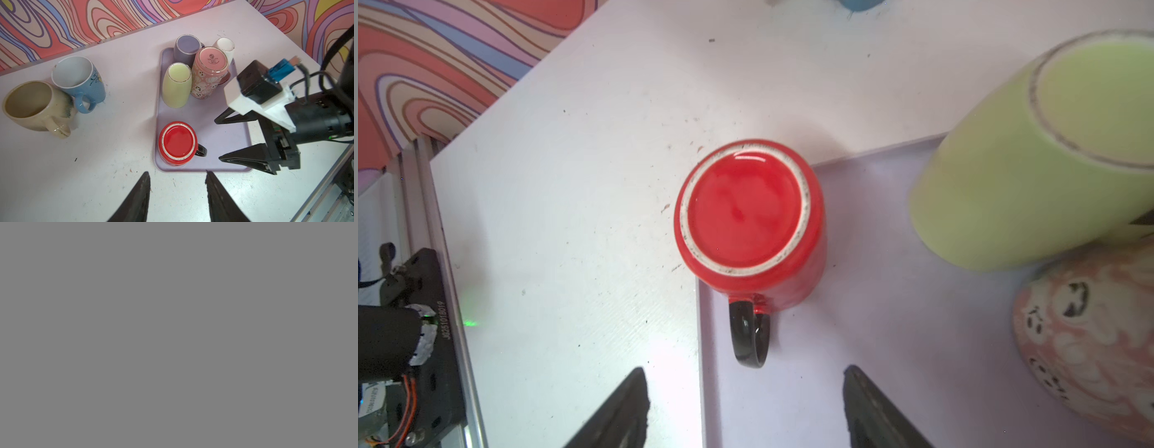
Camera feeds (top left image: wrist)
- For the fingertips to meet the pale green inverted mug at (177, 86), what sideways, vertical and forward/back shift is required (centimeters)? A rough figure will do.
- right by 0 centimetres / up by 0 centimetres / forward by 22 centimetres
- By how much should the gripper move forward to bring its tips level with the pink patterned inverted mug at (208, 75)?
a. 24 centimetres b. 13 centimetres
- a
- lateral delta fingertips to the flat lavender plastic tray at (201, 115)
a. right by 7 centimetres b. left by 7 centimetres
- a
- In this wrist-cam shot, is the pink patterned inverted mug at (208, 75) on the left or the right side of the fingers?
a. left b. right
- b
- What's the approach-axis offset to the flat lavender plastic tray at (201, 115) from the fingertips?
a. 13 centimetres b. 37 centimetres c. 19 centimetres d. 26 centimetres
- d
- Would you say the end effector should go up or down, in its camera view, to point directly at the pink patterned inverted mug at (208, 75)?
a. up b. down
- a
